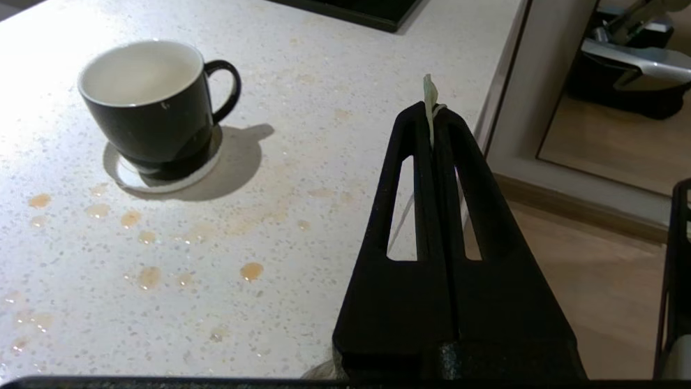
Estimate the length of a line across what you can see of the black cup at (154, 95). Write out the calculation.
Physical size ≈ 10.6 cm
Opposite edges: (128, 161), (177, 42)
Size in the image = √((177 - 128)² + (161 - 42)²) = 129 px
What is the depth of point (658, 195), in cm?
125.2
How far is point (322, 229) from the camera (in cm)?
37.6
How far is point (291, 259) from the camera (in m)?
0.354
